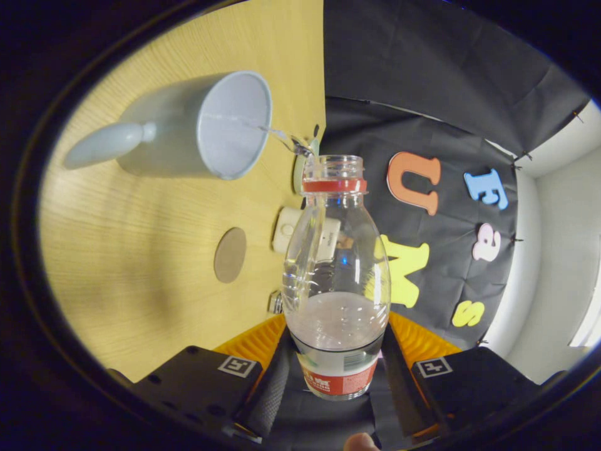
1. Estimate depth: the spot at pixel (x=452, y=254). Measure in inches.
32 in
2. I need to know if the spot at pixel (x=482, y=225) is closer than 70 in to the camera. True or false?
True
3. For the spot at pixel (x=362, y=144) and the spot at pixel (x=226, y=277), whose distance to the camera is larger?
The spot at pixel (x=362, y=144)
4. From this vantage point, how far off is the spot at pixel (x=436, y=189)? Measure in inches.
33 in
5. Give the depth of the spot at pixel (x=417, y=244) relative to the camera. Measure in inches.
32 in
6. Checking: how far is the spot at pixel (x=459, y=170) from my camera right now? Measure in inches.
33 in
